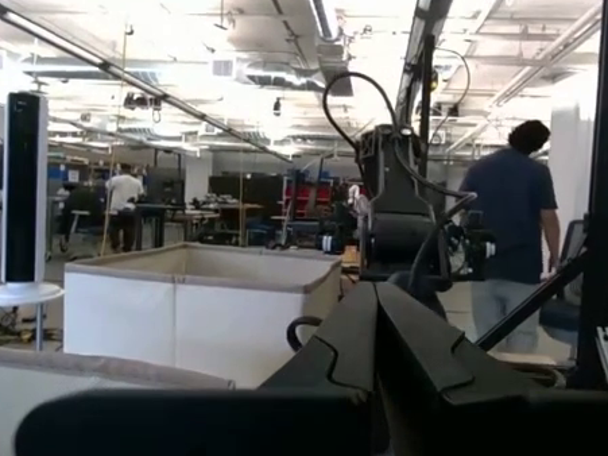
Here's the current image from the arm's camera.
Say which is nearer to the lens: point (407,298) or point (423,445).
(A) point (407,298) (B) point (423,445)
B

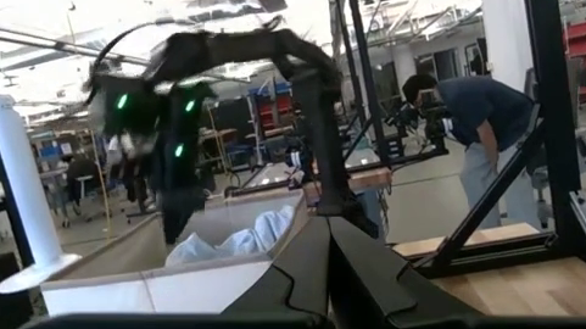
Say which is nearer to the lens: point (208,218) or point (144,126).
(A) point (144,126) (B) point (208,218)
A

